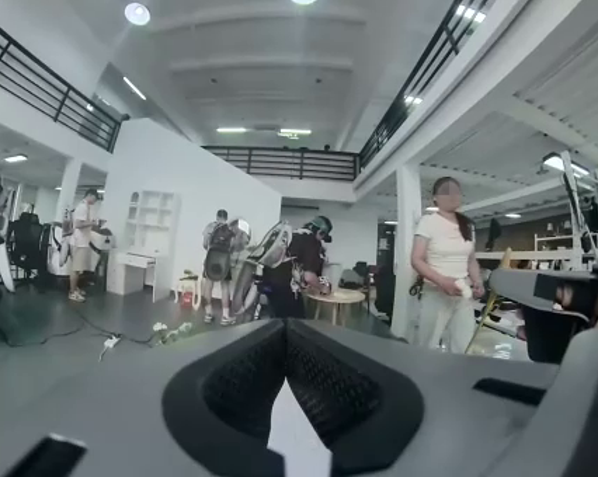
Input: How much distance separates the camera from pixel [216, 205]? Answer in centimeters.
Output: 396.0 cm
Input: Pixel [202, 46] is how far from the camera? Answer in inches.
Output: 169.8 in
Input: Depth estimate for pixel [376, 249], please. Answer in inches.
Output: 275.2 in
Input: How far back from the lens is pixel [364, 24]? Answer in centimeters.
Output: 374.2 cm
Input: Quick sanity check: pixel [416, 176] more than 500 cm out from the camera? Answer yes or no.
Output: no
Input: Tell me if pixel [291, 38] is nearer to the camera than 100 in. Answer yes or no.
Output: no
